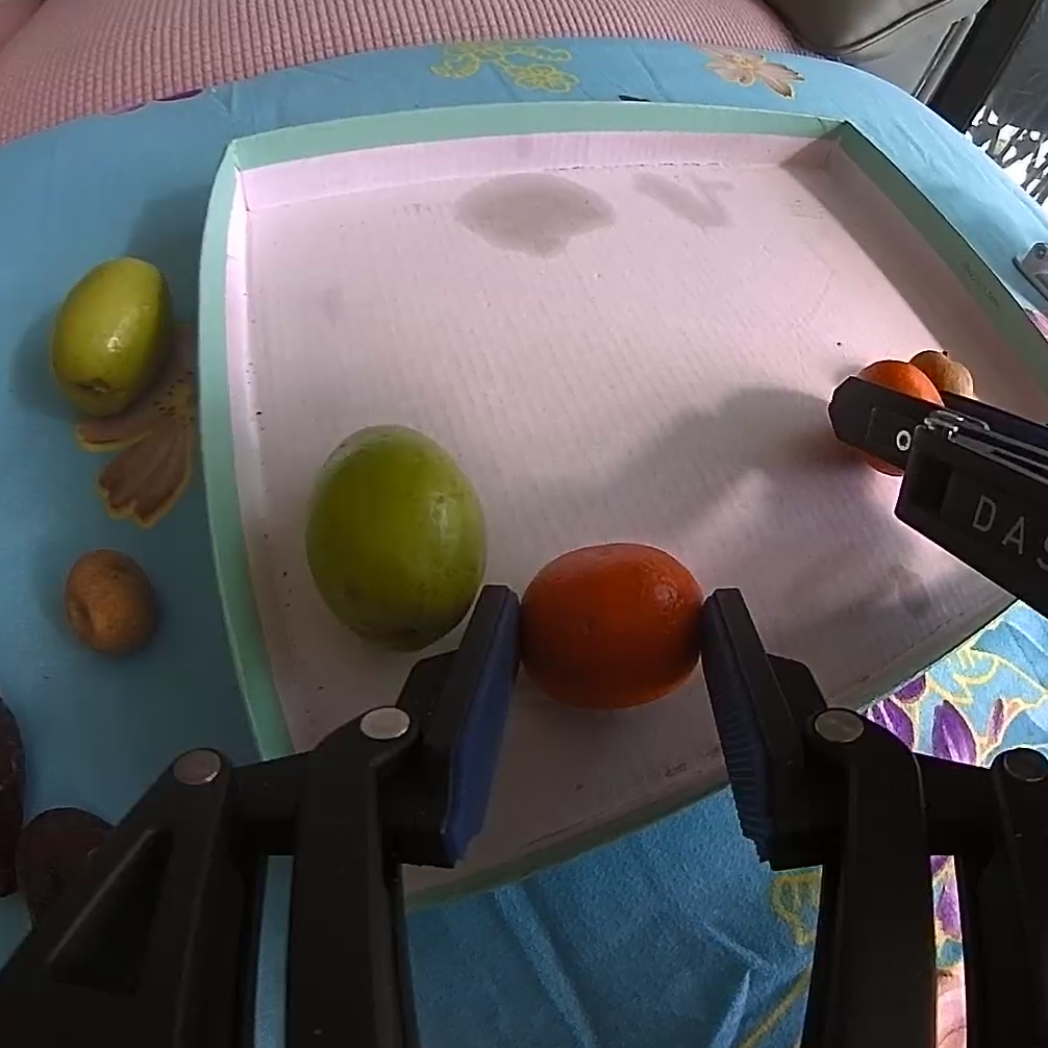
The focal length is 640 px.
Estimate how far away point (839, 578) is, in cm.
17.2
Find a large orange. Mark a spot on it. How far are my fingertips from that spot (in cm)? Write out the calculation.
Where the fingertips would meet: at (601, 602), depth ≈ 13.1 cm
Large orange: at (612, 615), depth ≈ 10.9 cm
Ahead = object depth - fingertip depth = 10.9 - 13.1 = -2.2 cm
Right of the fingertips ≈ 0.2 cm
Down from the fingertips ≈ -0.4 cm
Total distance = √(ahead² + right² + down²) = √((-2.2)² + 0.2² + (-0.4)²) = 2.2 cm
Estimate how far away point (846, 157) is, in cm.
29.5
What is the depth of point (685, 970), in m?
0.107
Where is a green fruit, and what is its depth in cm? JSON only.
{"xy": [397, 540], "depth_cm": 11.5}
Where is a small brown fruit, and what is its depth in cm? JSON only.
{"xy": [108, 592], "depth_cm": 10.9}
